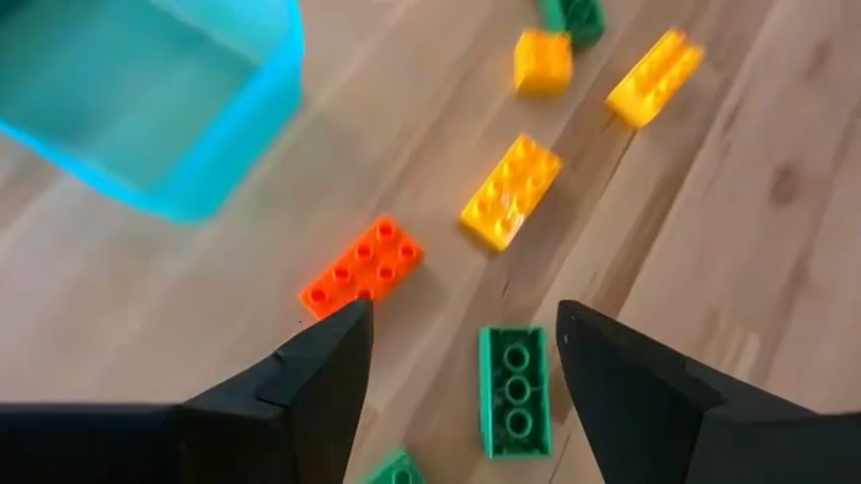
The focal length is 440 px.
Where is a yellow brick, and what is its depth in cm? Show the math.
Position in the image: (503, 202)
Endpoints: (479, 235), (542, 148)
Size in the image = √((542 - 479)² + (235 - 148)²) = 107 px
True size ≈ 6.6 cm
Distance from the camera = focal length · true size / size in the image = 440 · 6.6 / 107 = 27.1 cm
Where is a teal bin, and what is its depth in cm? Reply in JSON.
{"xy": [151, 85], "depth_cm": 25.9}
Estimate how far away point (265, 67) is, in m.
0.204
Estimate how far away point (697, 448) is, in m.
0.060
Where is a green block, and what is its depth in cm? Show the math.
Position in the image: (513, 347)
Endpoints: (513, 329), (516, 458)
Size in the image = √((516 - 513)² + (458 - 329)²) = 129 px
True size ≈ 6.5 cm
Distance from the camera = focal length · true size / size in the image = 440 · 6.5 / 129 = 22.2 cm
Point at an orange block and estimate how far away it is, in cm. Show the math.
Position in the image: (381, 260)
Endpoints: (318, 318), (407, 234)
Size in the image = √((407 - 318)² + (318 - 234)²) = 122 px
True size ≈ 6.4 cm
Distance from the camera = focal length · true size / size in the image = 440 · 6.4 / 122 = 23.1 cm
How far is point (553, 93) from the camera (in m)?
0.296
